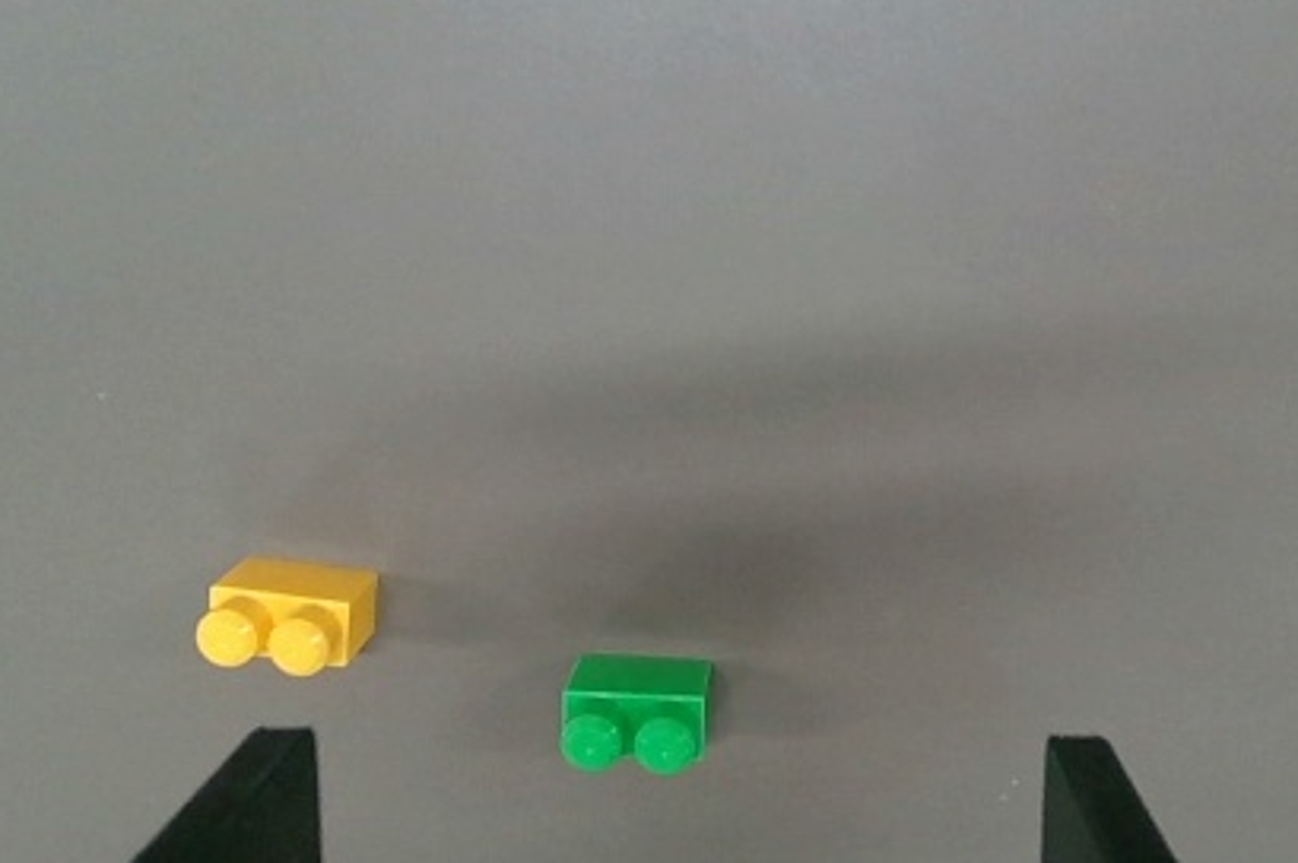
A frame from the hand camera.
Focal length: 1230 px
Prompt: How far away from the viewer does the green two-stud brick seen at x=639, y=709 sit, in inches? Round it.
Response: 21 inches.

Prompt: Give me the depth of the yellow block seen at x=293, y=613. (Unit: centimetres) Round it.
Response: 53 centimetres.

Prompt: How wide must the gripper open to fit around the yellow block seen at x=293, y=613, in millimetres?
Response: 70 millimetres.

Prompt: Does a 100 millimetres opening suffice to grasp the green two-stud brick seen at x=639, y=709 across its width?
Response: Yes.

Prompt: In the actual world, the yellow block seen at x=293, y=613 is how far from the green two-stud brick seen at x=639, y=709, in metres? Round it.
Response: 0.16 metres.

